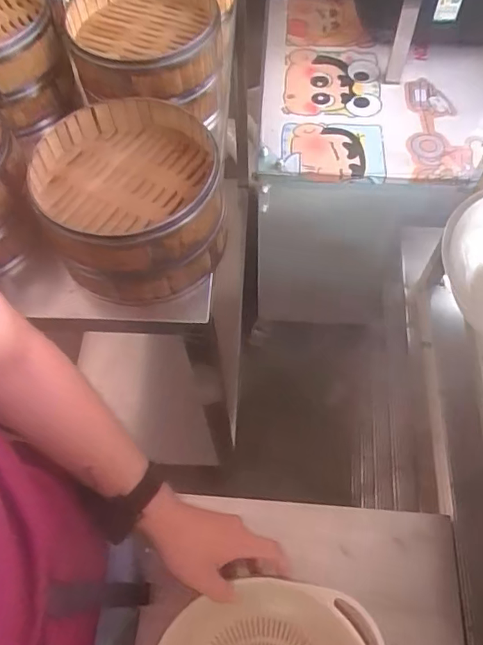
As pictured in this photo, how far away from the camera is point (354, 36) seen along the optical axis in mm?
1132

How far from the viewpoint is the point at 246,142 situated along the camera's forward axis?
2.113 meters

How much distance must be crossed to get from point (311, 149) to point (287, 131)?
6.4cm

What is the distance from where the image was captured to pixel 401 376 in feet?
4.537

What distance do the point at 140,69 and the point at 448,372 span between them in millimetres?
741

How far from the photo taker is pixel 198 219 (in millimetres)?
550

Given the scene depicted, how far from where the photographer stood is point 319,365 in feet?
4.955

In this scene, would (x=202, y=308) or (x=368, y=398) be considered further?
(x=368, y=398)

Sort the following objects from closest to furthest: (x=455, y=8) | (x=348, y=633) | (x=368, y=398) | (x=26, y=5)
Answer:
(x=348, y=633), (x=26, y=5), (x=455, y=8), (x=368, y=398)

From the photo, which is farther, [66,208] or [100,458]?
[66,208]

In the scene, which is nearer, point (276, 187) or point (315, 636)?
point (315, 636)

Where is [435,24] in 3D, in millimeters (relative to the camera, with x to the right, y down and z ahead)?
(397, -610, 1034)

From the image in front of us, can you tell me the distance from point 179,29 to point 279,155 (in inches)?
12.11

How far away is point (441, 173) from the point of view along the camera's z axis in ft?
3.046

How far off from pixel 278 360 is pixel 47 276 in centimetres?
93.8

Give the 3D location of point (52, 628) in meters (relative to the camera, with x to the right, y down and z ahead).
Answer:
(-0.138, 0.222, 0.366)

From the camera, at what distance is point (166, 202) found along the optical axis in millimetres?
583

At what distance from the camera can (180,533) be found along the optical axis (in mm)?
517

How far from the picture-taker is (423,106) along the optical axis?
1.024 metres

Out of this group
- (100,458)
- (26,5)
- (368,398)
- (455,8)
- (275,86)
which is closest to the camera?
(100,458)

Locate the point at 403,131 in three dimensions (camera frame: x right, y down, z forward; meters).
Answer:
(0.318, -0.375, 0.991)

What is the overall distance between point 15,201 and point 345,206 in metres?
0.625

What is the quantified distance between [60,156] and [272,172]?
0.444m
